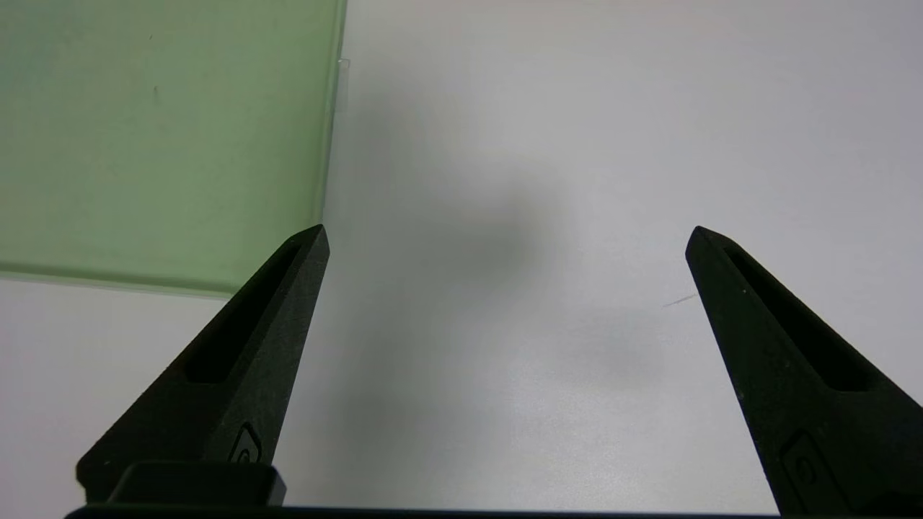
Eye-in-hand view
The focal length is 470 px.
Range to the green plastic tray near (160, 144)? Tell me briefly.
The green plastic tray near (160, 144) has a depth from the camera of 266 mm.
